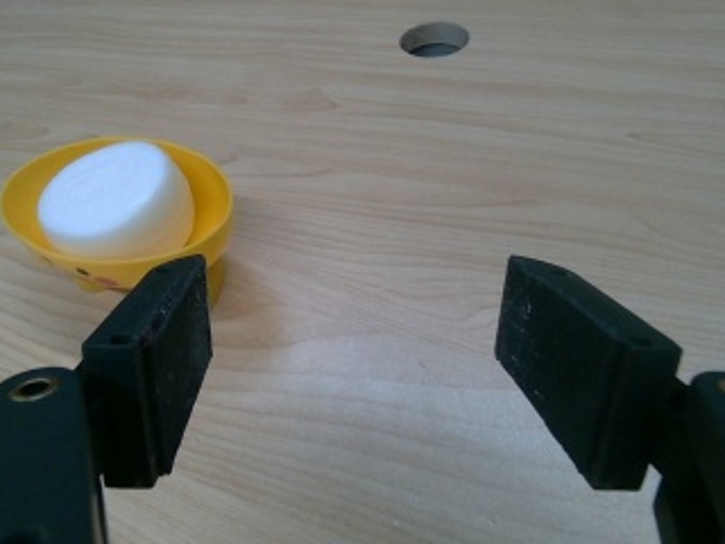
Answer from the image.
closest to cam between the bowl @ (116,243) and the spot at pixel (694,150)?
Answer:
the bowl @ (116,243)
The white bar @ (116,198) is how far from the camera, in cm? A rough figure will do. Spell it out.
Answer:
twenty centimetres
What's the z-distance of the spot at pixel (359,132) from the camera, in cm? A rough figure will do. Spell it out.
Answer:
thirty-one centimetres
Taking depth into account, what's the distance between the white bar @ (116,198) and the bowl @ (116,243), in cm? A rough figure will do. Spell it out.
Answer:
two centimetres
